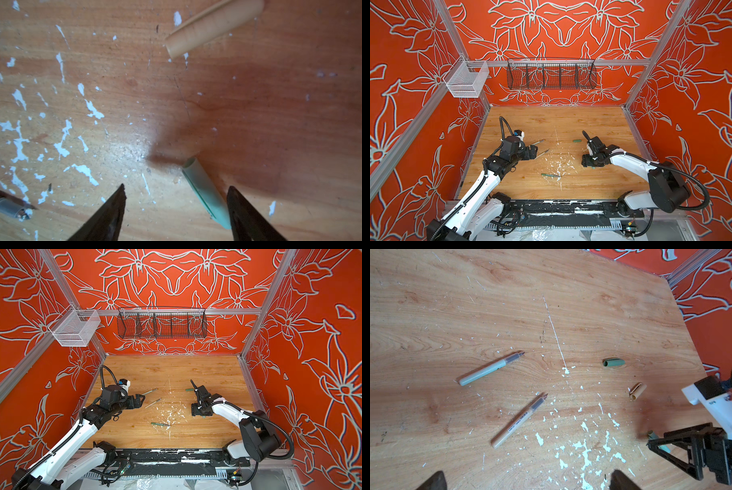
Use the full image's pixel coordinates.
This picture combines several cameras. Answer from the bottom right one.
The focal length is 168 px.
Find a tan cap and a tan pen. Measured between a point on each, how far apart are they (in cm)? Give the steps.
Tan cap: at (637, 391), depth ≈ 38.9 cm
Tan pen: at (518, 421), depth ≈ 26.8 cm
Difference across the image ≈ 27.2 cm
Depth difference = 38.9 − 26.8 = 12.1 cm
Straight-line distance = √(difference across the image² + depth difference²) = √(27.2² + 12.1²) = 29.8 cm
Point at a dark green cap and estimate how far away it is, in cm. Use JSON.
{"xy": [613, 363], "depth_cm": 38.8}
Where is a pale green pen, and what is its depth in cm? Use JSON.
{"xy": [491, 368], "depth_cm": 27.7}
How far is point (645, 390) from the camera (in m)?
0.412
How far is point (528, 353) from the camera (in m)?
0.324
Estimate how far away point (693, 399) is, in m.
0.286
